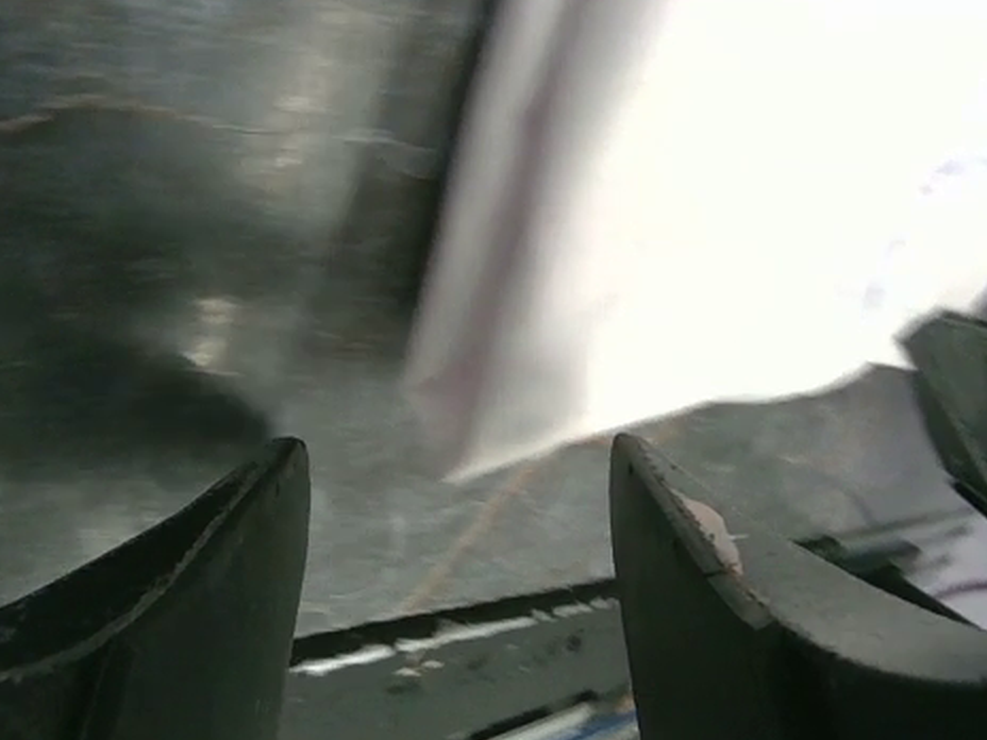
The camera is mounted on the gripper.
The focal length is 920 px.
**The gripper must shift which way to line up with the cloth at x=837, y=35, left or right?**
Right.

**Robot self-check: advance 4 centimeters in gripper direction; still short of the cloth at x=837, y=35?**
Yes.

